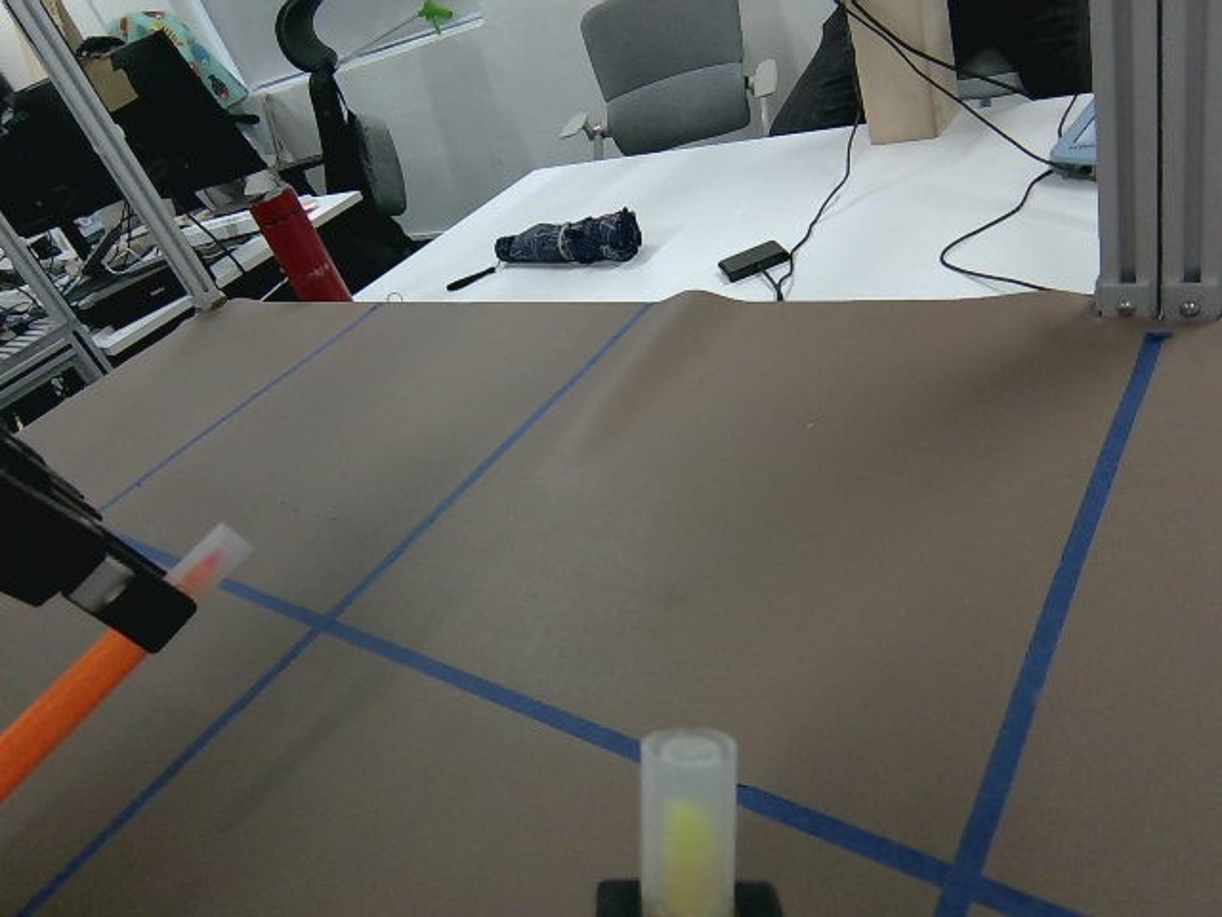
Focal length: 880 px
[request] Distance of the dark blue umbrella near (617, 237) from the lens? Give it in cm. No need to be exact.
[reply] 116
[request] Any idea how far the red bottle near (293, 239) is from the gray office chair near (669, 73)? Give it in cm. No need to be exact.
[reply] 162
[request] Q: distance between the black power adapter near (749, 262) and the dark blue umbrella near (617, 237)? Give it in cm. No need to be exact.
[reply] 22
